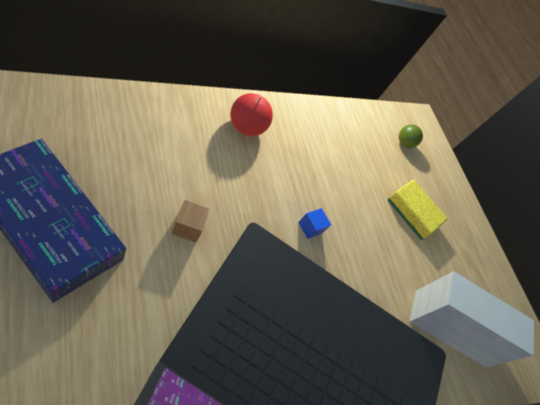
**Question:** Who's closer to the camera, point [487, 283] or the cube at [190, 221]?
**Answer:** cube at [190, 221]

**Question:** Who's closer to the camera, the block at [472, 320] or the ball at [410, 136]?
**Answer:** block

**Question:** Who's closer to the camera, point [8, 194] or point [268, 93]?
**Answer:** point [8, 194]

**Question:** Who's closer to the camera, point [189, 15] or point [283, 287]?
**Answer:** point [283, 287]

